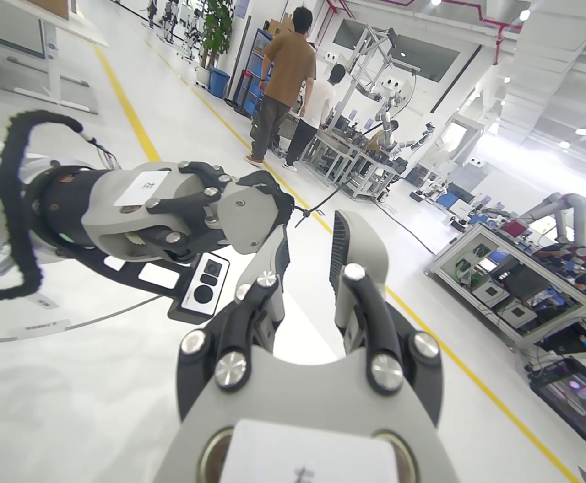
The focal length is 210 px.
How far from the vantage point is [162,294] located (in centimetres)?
19.5

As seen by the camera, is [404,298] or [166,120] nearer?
[404,298]

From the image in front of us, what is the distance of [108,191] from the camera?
0.134 meters

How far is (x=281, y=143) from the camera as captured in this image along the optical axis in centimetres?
411.2

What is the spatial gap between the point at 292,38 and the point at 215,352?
3216mm

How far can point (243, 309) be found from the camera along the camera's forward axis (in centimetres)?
7.3

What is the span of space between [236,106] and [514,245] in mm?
5400

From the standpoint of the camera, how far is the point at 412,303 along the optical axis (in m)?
2.110

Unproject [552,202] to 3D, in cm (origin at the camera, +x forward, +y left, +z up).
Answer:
(248.4, -294.3, 28.7)

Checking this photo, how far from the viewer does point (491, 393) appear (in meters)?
1.642

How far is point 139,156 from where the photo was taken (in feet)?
5.703

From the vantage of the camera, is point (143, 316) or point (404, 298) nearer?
point (143, 316)

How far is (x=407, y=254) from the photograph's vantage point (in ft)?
10.121

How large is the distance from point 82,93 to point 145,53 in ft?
10.803

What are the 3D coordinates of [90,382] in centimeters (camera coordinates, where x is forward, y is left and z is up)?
(25.0, 27.1, -19.3)

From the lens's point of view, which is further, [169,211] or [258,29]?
[258,29]

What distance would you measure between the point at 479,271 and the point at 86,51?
614.7 cm
